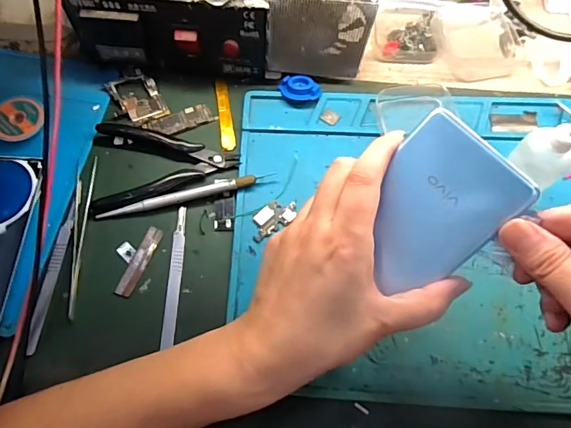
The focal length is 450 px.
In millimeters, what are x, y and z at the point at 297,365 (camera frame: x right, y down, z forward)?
(6, 85, 256)

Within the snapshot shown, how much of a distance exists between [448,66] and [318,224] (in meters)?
0.248

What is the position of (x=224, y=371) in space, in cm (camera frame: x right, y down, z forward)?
(-3.5, 8.9, 25.4)

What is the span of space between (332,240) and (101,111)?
260 mm

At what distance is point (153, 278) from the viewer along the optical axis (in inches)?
13.51

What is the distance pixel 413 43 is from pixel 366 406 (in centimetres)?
31.5

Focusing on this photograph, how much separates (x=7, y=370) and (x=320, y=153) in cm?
28.6

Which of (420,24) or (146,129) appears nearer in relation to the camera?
(146,129)

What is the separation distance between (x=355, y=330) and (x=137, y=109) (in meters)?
0.269

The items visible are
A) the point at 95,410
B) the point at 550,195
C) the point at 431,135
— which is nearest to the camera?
the point at 95,410

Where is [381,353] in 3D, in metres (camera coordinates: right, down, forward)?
(0.066, 0.097, 0.324)

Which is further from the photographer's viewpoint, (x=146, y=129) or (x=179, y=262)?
(x=146, y=129)

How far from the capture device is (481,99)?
409 millimetres

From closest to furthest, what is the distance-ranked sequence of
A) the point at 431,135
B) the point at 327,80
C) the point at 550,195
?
the point at 431,135 < the point at 550,195 < the point at 327,80

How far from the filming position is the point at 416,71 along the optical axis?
0.430 m

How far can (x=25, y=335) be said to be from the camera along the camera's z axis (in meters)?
0.311

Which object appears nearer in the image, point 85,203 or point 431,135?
point 431,135

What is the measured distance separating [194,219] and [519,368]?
25.5cm

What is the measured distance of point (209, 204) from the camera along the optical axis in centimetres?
36.7

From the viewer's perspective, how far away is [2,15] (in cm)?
41.2

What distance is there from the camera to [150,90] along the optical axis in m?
0.406

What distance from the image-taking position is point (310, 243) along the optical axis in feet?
0.886

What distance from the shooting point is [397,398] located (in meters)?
0.312
